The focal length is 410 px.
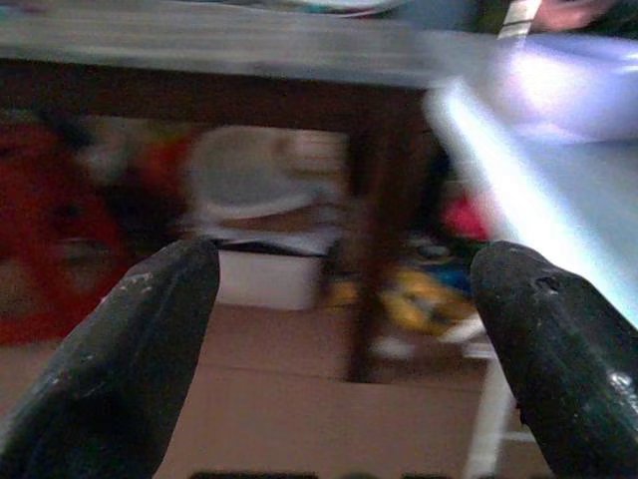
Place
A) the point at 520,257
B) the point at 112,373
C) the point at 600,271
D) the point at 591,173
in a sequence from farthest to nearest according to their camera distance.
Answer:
the point at 591,173 > the point at 600,271 > the point at 520,257 > the point at 112,373

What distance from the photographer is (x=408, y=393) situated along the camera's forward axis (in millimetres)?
919

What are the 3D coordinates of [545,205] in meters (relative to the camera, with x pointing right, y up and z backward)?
(0.146, 0.022, -0.265)

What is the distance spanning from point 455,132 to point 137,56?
387mm

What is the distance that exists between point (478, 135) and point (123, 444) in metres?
0.394

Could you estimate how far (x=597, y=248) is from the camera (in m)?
0.220

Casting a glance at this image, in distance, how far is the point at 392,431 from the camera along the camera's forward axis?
848 millimetres

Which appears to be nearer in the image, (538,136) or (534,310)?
(534,310)

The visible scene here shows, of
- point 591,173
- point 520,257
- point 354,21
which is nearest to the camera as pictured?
point 520,257

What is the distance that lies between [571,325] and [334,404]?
89.2cm

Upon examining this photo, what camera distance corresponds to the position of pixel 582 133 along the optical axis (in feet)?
1.062

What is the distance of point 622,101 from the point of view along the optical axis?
0.946 feet

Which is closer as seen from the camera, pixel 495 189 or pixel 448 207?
pixel 495 189

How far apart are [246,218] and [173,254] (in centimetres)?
89.5

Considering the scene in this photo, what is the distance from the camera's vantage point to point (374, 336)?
33.10 inches

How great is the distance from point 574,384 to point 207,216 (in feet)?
3.141

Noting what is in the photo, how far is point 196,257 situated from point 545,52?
0.334 meters

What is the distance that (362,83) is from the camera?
513mm

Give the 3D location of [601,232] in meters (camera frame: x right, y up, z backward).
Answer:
(0.161, 0.004, -0.233)

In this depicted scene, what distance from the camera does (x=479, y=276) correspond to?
0.323 ft

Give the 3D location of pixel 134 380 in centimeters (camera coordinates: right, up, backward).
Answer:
(-2.9, -2.1, -6.1)

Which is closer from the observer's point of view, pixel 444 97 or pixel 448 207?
pixel 444 97

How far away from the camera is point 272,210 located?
977mm
